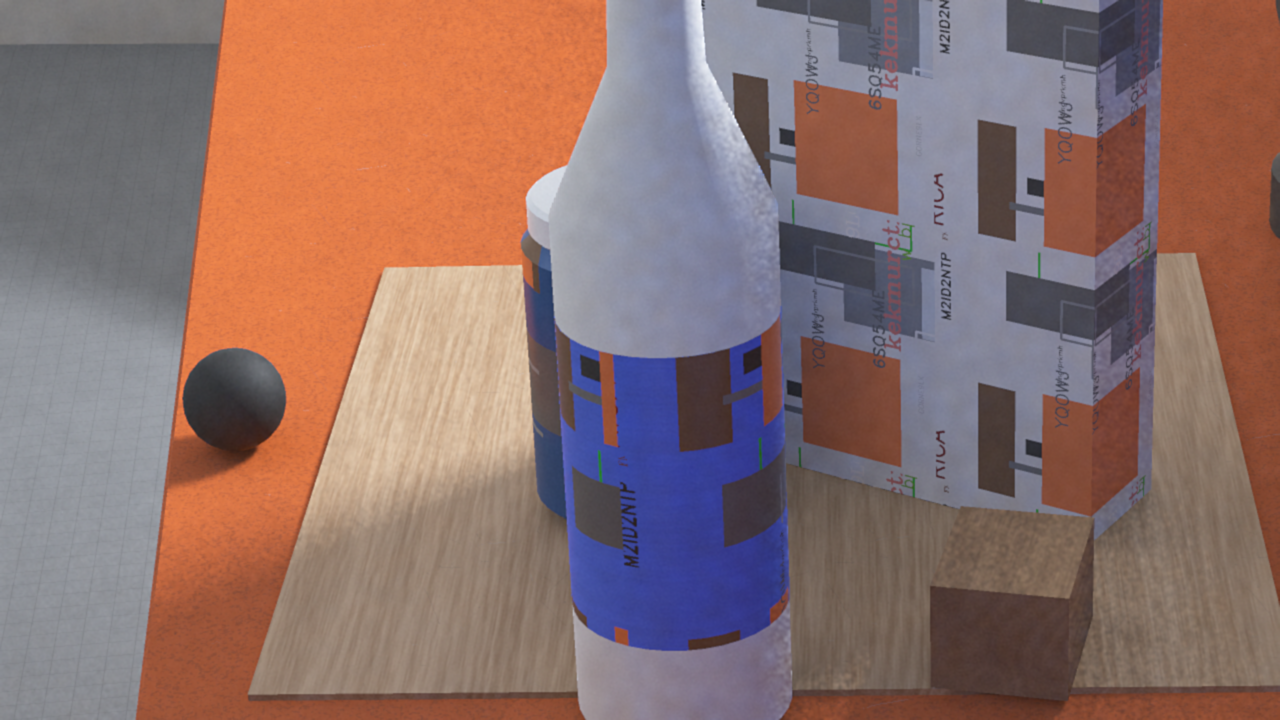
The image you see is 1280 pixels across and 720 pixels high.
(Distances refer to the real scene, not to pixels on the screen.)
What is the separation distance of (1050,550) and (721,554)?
133 mm

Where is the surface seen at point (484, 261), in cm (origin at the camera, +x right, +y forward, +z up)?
(-7.3, 152.0, 4.6)

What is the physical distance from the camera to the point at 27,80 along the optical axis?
3.85 meters

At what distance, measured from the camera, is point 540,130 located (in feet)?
5.48

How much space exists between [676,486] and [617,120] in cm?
12.5

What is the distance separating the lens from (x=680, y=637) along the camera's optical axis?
43.37 inches

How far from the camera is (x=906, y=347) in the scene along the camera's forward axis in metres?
1.25

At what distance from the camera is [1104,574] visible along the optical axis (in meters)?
1.22

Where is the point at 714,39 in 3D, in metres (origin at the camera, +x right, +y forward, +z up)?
(0.029, 1.251, 0.123)

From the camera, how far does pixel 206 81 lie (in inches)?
150.22

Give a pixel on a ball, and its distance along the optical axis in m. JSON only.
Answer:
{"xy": [234, 399], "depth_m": 1.326}

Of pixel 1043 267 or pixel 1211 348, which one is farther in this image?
pixel 1211 348

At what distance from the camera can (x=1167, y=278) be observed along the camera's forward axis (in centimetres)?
146.1

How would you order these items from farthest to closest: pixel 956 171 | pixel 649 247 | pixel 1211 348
1. pixel 1211 348
2. pixel 956 171
3. pixel 649 247

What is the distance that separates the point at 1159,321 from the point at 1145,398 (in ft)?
0.56

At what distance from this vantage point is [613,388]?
3.501 ft

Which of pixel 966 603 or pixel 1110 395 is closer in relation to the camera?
pixel 966 603

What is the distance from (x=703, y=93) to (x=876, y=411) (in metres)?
0.26
